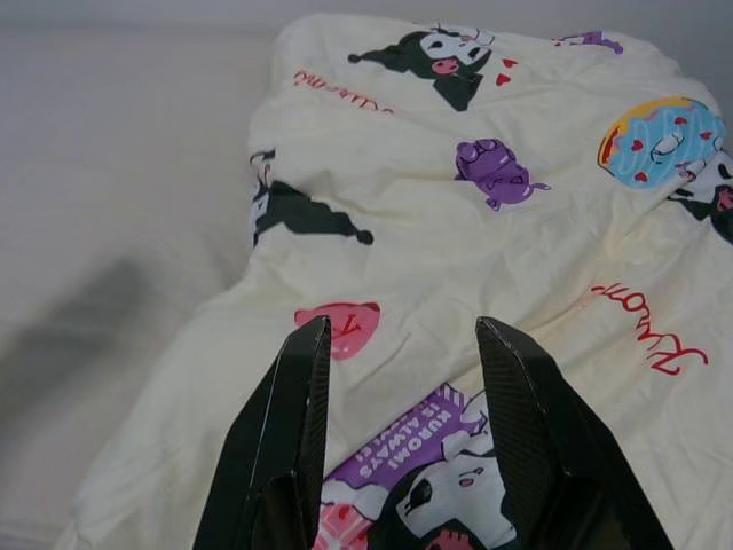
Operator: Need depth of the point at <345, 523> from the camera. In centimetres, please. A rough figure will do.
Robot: 31 cm
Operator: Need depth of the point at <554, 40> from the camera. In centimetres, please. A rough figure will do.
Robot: 72 cm
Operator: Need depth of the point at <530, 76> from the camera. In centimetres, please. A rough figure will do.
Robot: 63 cm
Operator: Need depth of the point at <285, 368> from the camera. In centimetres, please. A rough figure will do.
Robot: 9 cm
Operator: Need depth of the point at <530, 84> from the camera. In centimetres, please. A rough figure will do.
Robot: 62 cm
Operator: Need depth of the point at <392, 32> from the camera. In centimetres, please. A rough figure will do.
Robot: 75 cm
